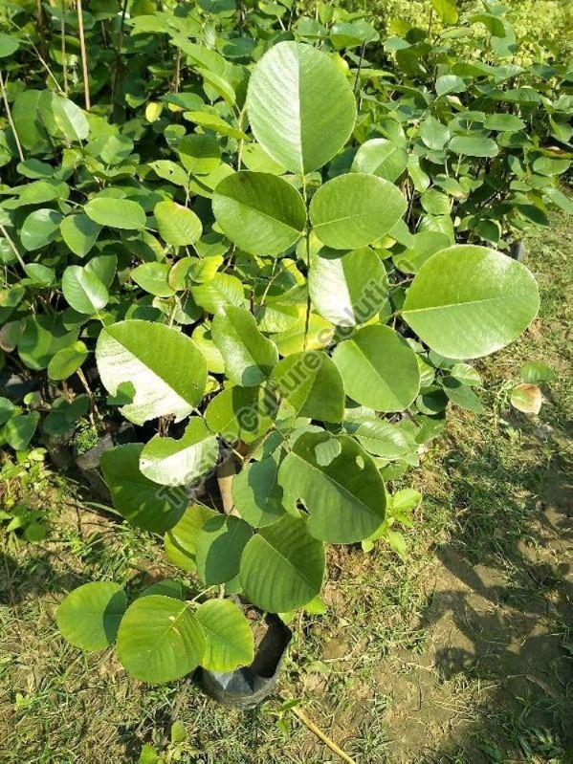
Operator: Can you tell me which is farther away, the green leaf seen at (471, 301) or the black plastic pot seen at (253, 674)?
1: the black plastic pot 2: the green leaf
Robot: 1: the black plastic pot
Operator: How far away from the viewer does point (77, 525) sit?
1: 55.5 in 2: 39.7 in 3: 77.8 in 4: 108.9 in
Robot: 1: 55.5 in
Operator: Report the depth value at point (459, 338).
1: 60.1 in 2: 27.9 in 3: 129.5 in 4: 12.9 in
Robot: 2: 27.9 in
Operator: Next: depth of point (529, 653) minus depth of point (225, 195).
1: 37.8 in 2: 22.7 in
Robot: 2: 22.7 in
